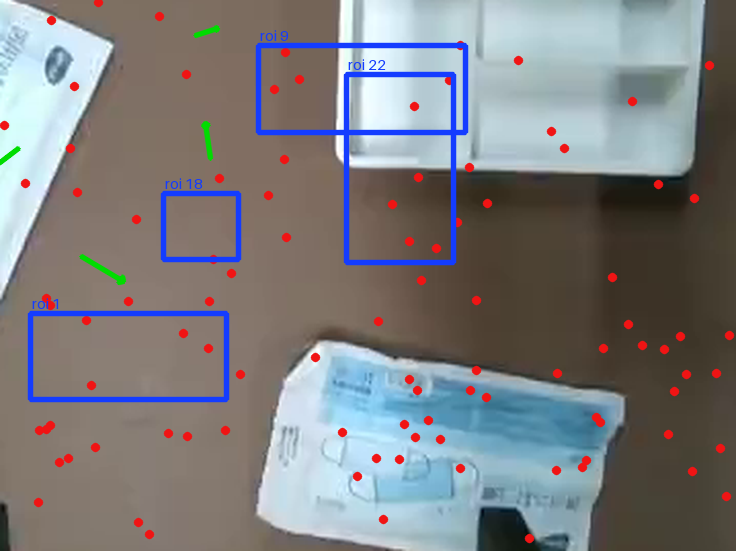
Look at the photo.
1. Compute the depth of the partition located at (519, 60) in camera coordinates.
55.8 centimetres.
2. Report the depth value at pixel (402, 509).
58.1 centimetres.
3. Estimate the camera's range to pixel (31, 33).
52.6 centimetres.
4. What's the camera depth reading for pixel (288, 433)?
57.2 centimetres.
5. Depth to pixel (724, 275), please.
59.1 centimetres.
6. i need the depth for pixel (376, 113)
55.5 centimetres.
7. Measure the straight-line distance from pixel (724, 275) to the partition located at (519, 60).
21.3 centimetres.
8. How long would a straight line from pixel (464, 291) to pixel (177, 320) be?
20.7 centimetres.
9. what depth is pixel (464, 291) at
57.8 centimetres.
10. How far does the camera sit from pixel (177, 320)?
56.4 centimetres.
